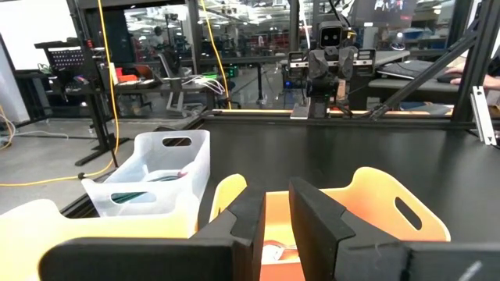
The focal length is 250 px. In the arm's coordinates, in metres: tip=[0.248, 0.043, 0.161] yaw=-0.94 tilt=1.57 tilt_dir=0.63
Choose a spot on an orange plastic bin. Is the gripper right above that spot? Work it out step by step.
Orange plastic bin: pixel (391, 207)
Where the gripper would land: below the picture
Error right in the picture ≈ 0.134 m
Error up in the picture ≈ 0.133 m
Picture right, in the arm's axes = (cos(yaw), sin(yaw)) = (cos(-0.94), sin(-0.94)) = (0.590, -0.808)
Picture up, in the arm's axes = (-sin(yaw), cos(yaw)) = (0.808, 0.590)
Move = error right · picture right + error up · picture up = 0.134 · (0.590, -0.808) + 0.133 · (0.808, 0.590) = (0.187, -0.030) m
Target = tip + move = (0.248, 0.043) + (0.187, -0.030) = (0.435, 0.013) m
Distance to move = √(0.187² + (-0.030)²) = 0.189 m
Lined up (within 0.02 m)? 0.189 ≥ 0.02, so no
